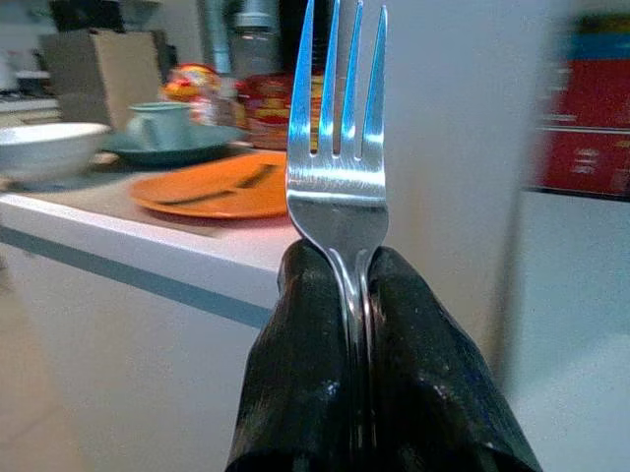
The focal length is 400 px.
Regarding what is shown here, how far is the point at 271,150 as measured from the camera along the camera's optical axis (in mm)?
702

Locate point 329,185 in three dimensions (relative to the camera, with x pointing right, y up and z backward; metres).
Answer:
(0.004, 0.013, -0.110)

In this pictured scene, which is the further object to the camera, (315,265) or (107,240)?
(107,240)

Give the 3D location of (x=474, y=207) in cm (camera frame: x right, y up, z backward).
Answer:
(6.9, 1.1, -17.2)

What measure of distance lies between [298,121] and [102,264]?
1.248 feet

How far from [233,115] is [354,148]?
2.336ft

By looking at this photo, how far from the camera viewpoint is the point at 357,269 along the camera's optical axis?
0.277 feet

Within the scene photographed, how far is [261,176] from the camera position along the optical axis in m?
0.474

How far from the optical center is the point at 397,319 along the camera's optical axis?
0.066 meters

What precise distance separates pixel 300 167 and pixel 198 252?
0.714ft

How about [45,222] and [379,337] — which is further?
[45,222]

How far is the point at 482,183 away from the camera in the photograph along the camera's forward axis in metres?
0.167

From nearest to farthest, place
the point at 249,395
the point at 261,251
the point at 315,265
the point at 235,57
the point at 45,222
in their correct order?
1. the point at 249,395
2. the point at 315,265
3. the point at 261,251
4. the point at 45,222
5. the point at 235,57

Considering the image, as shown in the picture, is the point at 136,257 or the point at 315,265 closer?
the point at 315,265

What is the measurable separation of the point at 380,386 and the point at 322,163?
6.6cm

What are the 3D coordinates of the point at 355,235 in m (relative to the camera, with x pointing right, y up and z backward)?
(0.010, -0.001, -0.096)

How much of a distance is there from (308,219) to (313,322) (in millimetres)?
39

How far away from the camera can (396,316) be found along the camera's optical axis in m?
0.066

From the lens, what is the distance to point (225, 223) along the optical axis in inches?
13.98

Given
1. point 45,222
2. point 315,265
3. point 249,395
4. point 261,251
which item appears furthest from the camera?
point 45,222

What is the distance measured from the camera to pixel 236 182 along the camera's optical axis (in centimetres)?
45.9

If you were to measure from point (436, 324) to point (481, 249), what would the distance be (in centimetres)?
12.6

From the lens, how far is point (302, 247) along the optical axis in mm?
90
